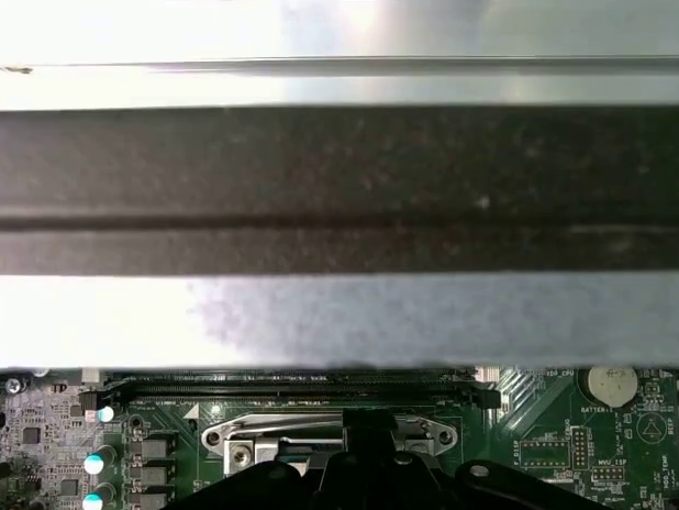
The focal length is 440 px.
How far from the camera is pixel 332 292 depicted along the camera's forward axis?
0.101ft

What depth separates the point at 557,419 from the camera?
17.5 cm

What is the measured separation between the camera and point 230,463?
170mm

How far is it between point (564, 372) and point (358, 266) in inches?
6.97

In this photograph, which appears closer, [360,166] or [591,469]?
[360,166]

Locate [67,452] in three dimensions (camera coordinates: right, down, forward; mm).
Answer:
(-111, 81, 175)

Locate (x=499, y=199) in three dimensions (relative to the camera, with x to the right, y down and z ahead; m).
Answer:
(0.011, -0.004, 0.030)

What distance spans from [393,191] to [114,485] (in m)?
0.198

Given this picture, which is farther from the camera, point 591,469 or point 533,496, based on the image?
point 591,469

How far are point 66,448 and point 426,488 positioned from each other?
6.09 inches

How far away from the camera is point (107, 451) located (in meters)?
0.172

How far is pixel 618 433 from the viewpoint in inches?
6.85

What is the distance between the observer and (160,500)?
0.166m

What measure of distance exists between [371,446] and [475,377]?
0.060 m

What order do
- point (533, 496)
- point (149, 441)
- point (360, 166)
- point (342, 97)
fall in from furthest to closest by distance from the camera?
point (342, 97), point (149, 441), point (533, 496), point (360, 166)

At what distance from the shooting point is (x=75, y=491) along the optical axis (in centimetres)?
17.3

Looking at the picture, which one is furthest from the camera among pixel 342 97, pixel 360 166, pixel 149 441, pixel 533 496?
pixel 342 97

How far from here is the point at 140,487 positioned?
17.3cm

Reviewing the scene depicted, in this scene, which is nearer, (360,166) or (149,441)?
(360,166)

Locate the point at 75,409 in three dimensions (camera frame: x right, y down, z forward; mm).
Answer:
(-108, 63, 176)

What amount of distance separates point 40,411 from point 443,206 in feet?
0.679

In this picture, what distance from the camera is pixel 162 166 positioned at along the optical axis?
31 millimetres
